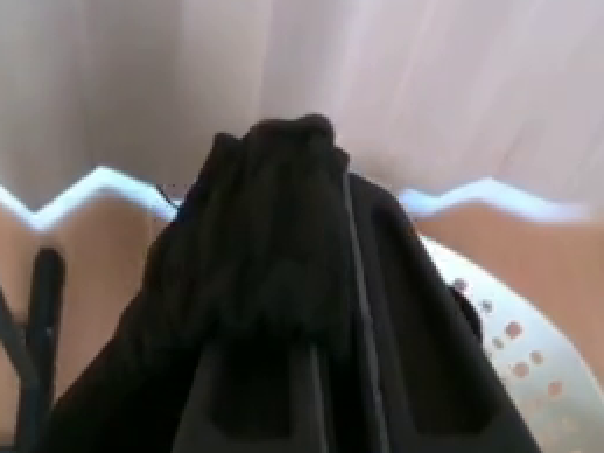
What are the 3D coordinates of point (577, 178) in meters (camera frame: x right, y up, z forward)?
(0.403, 0.070, 1.140)

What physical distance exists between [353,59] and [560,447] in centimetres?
46.2

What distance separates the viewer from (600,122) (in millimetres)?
1027

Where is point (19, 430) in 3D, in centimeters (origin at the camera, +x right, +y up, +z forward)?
(-34.9, -25.3, 92.4)

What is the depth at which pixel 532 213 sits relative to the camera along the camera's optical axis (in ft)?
4.045

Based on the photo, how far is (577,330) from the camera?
1.143m

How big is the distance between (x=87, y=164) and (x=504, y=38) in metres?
0.569

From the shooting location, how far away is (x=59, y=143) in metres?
0.982

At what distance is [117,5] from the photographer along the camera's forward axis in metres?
0.817

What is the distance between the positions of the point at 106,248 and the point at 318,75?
0.417m

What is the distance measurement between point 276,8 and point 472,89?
0.273m

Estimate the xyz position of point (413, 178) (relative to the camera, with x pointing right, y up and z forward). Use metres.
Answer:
(0.161, 0.069, 1.114)

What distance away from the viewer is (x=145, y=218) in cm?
113.3

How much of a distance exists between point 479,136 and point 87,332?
59.0 cm

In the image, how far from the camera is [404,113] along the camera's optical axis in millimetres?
978

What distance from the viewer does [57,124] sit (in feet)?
3.120

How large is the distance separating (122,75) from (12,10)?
16.4cm

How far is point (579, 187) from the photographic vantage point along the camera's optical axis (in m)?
1.158
